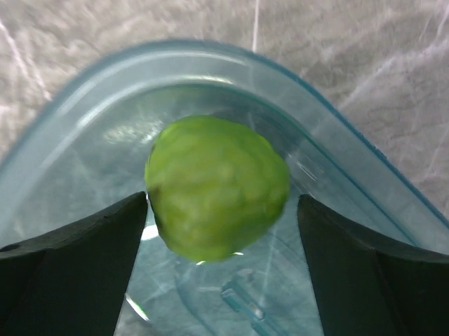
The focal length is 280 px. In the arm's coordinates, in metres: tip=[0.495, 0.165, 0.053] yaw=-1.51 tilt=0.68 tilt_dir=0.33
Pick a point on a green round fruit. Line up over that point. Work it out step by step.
Green round fruit: at (217, 183)
Spot straight below the gripper: (220, 200)
Gap right in the picture ≈ 0.005 m
Gap up in the picture ≈ 0.017 m
Picture right, in the arm's axes = (cos(yaw), sin(yaw)) = (cos(-1.51), sin(-1.51)) = (0.061, -0.998)
Picture up, in the arm's axes = (-sin(yaw), cos(yaw)) = (0.998, 0.061)
Move = gap right × picture right + gap up × picture up = 0.005 × (0.061, -0.998) + 0.017 × (0.998, 0.061) = (0.017, -0.004) m
Target = tip + move = (0.495, 0.165) + (0.017, -0.004) = (0.512, 0.161) m
Distance to move = √(0.017² + (-0.004)²) = 0.017 m
Lined up to begin with (within 0.02 m)? 0.017 < 0.02, so yes
